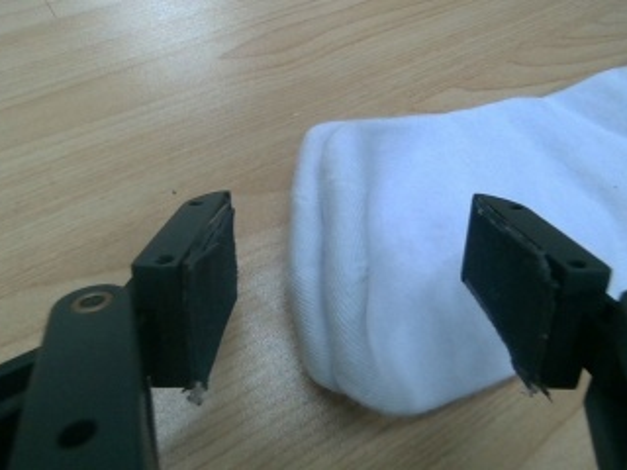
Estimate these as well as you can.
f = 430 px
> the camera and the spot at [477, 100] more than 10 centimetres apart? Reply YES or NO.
YES
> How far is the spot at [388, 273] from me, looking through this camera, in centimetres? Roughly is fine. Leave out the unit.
12
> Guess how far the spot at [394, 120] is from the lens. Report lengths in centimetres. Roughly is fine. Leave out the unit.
14
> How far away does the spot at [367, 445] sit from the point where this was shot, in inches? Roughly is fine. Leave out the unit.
4
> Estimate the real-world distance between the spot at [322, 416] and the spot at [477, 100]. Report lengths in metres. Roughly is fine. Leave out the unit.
0.12
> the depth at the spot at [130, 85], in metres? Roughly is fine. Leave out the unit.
0.15
